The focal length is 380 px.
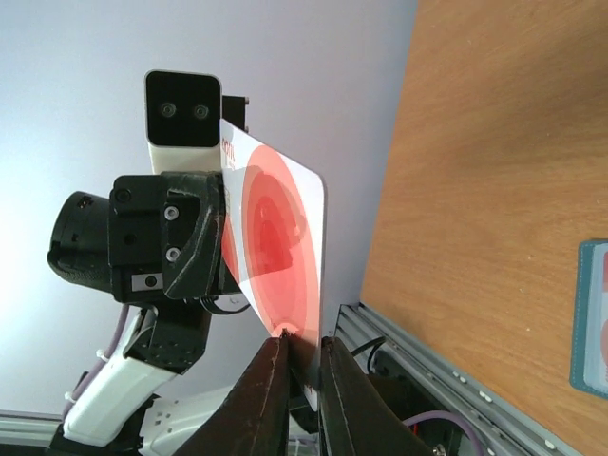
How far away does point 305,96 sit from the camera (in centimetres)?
72.3

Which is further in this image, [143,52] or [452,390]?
[143,52]

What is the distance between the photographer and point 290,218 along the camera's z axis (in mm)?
87

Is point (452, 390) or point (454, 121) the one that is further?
point (454, 121)

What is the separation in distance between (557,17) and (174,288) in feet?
1.34

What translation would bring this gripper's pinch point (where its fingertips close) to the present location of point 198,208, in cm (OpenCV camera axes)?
(-5.3, -4.2, 9.5)

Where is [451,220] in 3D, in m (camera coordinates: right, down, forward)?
(0.181, -0.005, 0.447)

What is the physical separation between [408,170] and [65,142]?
58.9 cm

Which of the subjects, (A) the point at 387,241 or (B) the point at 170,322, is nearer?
(B) the point at 170,322

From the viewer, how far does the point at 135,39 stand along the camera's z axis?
0.66m

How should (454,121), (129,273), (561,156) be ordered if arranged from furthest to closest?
(454,121) → (561,156) → (129,273)

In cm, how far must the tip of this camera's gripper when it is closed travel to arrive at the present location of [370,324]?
55.9

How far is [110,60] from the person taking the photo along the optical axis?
65.3cm

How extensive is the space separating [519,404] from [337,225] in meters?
0.48

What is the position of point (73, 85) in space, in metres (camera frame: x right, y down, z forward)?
(-0.396, -0.244, 0.644)

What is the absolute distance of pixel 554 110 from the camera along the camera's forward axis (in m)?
0.33

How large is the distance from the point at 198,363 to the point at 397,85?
67.2 cm

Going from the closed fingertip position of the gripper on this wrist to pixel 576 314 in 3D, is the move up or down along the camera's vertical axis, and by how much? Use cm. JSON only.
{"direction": "down", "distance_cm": 3.1}

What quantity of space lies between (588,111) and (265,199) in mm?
316

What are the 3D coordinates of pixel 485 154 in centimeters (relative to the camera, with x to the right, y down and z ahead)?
(20.3, -7.8, 40.8)

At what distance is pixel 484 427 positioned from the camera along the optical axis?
340mm

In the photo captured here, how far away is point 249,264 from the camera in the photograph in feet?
0.41

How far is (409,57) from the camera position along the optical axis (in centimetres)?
67.0

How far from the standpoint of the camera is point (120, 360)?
0.34m

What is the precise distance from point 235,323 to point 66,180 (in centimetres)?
39.6

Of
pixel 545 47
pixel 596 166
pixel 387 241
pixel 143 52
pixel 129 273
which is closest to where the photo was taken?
pixel 129 273

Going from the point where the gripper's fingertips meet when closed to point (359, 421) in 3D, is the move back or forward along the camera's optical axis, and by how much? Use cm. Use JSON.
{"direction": "back", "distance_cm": 3.8}
